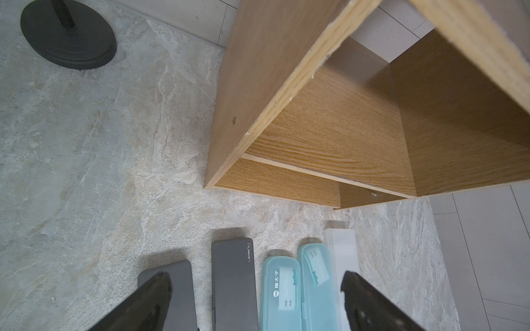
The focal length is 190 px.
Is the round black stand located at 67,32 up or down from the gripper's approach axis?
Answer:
Move up.
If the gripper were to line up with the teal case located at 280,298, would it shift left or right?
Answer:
Confirmed: right.
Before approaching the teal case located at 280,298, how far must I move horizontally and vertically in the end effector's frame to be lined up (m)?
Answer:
Go 0.039 m right and 0.237 m down.
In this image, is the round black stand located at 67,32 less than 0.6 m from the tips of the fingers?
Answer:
yep
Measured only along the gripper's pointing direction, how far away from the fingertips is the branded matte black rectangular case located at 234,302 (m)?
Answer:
Something like 0.106 m.
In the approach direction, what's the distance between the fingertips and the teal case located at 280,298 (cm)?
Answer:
About 13.2 cm.
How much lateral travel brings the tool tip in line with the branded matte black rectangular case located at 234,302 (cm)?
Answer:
It comes to 3.5 cm left.
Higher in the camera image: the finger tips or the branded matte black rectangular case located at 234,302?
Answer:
The finger tips are higher in the camera image.
